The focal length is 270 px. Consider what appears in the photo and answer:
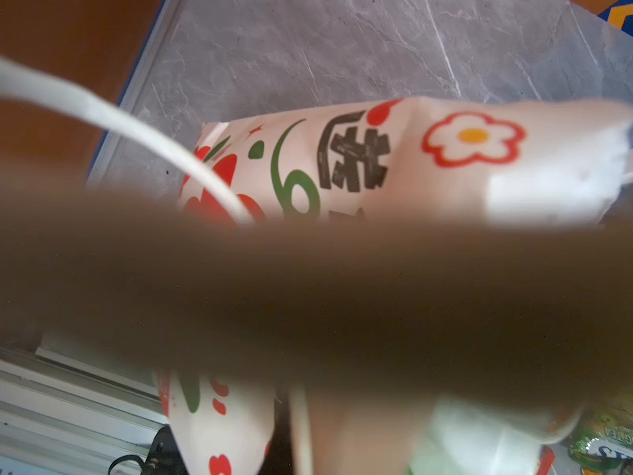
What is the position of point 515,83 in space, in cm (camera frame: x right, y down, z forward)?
(30.0, -21.8, 40.9)

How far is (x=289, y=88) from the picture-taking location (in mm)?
355

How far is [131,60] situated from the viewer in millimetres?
329

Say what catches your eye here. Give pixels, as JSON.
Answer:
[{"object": "white paper bag", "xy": [347, 164]}]

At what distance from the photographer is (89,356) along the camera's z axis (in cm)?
30.9

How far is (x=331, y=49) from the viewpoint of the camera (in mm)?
365

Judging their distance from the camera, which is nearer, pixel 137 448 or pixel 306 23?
pixel 137 448

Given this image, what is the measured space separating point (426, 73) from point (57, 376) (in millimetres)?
603

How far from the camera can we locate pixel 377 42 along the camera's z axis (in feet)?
1.23

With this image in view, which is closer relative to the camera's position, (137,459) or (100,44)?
(100,44)

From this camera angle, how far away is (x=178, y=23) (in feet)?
1.10

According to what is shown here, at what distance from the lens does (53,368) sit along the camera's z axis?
305mm

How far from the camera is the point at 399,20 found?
38.3cm

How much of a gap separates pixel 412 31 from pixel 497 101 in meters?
0.16

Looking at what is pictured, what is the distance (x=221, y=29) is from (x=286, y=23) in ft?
0.28

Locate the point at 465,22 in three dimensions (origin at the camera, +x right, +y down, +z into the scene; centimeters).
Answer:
(22.2, -29.9, 39.9)

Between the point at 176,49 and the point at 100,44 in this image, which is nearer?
the point at 100,44

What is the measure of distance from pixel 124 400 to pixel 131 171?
261 millimetres
